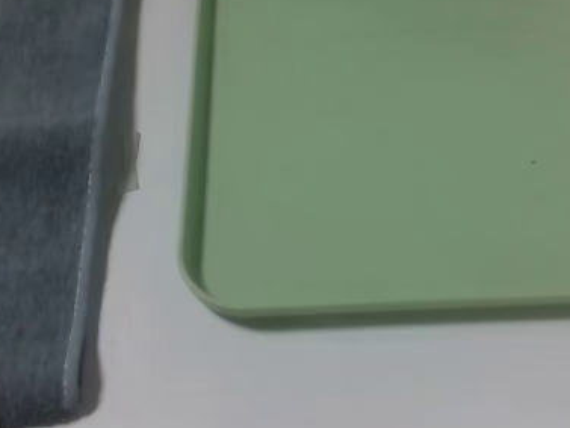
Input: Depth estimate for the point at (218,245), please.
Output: Somewhere near 17.5 in.
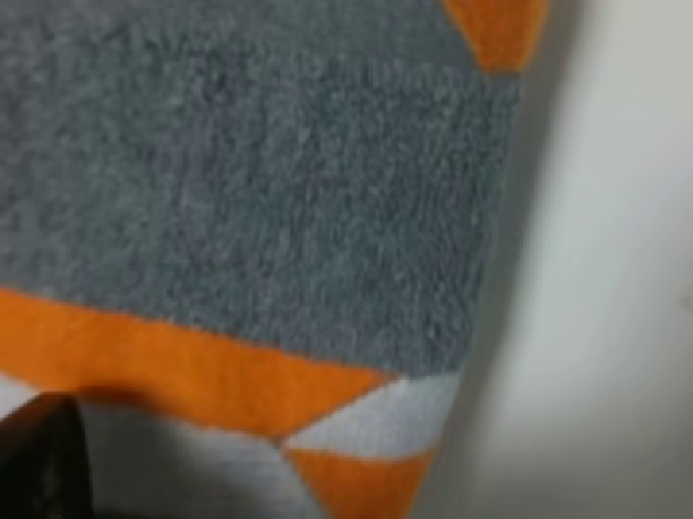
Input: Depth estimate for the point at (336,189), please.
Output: Somewhere near 4.6 in.
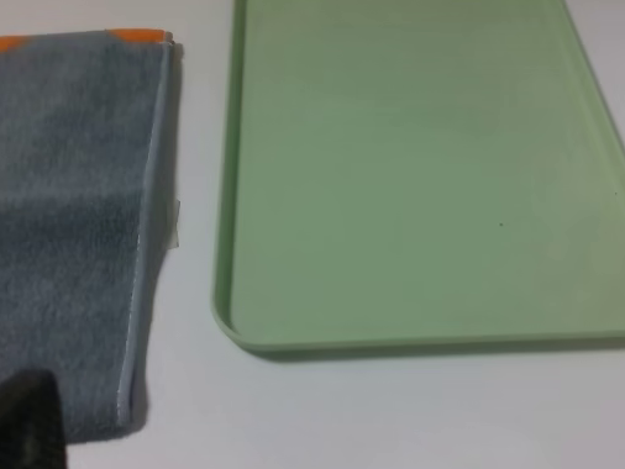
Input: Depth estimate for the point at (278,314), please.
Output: Somewhere near 17.0 in.
